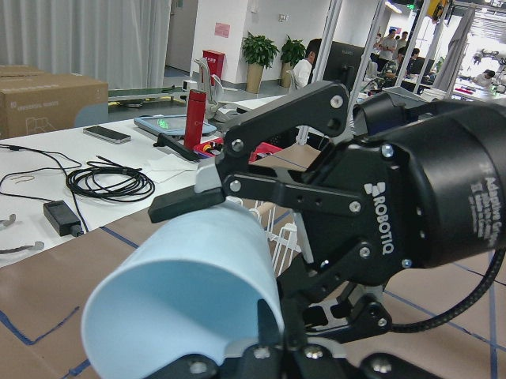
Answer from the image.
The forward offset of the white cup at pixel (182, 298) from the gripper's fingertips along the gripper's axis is 25 millimetres.
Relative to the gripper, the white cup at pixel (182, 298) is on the left.
